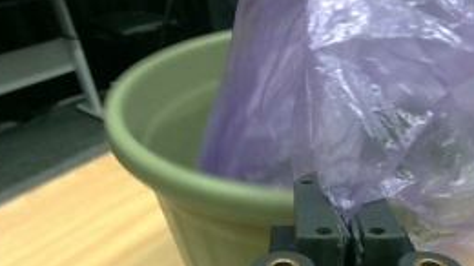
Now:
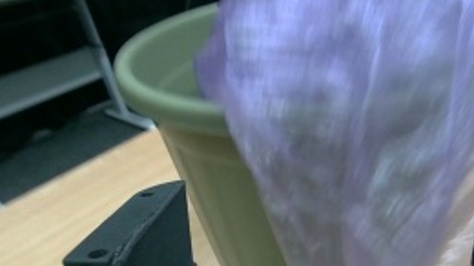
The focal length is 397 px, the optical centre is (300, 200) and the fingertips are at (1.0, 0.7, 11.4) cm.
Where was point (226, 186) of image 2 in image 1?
[225, 254]
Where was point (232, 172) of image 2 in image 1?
[234, 245]
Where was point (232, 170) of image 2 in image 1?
[234, 243]
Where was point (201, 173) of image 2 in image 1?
[197, 237]
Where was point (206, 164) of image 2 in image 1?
[205, 232]
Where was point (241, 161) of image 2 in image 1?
[249, 240]
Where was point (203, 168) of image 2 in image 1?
[200, 234]
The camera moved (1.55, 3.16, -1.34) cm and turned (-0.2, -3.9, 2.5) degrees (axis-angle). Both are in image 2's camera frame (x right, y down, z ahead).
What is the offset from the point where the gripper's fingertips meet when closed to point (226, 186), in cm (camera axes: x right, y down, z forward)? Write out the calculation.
Same point in image 1: (225, 254)
Lens distortion: small
Without the rotation = (225, 254) rotated by (0.2, 3.9, -2.5) degrees = (255, 255)
Shift in y = 255 - 186 = 69 px
Pixels from centre = 255 - 200 = 55 px
Depth = (focal length * move down - pixels from centre * move ahead) / shift = (397 * 3.16 - 55 * (-1.34)) / 69 = (1254.52 - (-73.7)) / 69 = 1328.22 / 69 = 19.2 cm
Right of the camera = (x - centre x) * depth / focal length = (226 - 300) * 19.2 / 397 = -3.6 cm
Down from the camera = (y - centre y) * depth / focal length = (186 - 200) * 19.2 / 397 = -0.7 cm
Offset = (right, down, depth) - fingertips = (-3.6, -0.7, 19.2) - (1.0, 0.7, 11.4) = (-4.6, -1.4, 7.8) cm
Between the fingers? no
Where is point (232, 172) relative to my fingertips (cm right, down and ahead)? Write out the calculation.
Same point in image 1: (234, 245)
Lens distortion: small
Without the rotation = (234, 245) rotated by (0.2, 3.9, -2.5) degrees = (263, 245)
Shift in y = 245 - 172 = 73 px
Pixels from centre = 245 - 200 = 45 px
Depth = (focal length * move down - pixels from centre * move ahead) / shift = (397 * 3.16 - 45 * (-1.34)) / 73 = (1254.52 - (-60.3)) / 73 = 1314.82 / 73 = 18.0 cm
Right of the camera = (x - centre x) * depth / focal length = (232 - 300) * 18.0 / 397 = -3.1 cm
Down from the camera = (y - centre y) * depth / focal length = (172 - 200) * 18.0 / 397 = -1.3 cm
Offset = (right, down, depth) - fingertips = (-3.1, -1.3, 18.0) - (1.0, 0.7, 11.4) = (-4.1, -2.0, 6.6) cm
Between the fingers? no
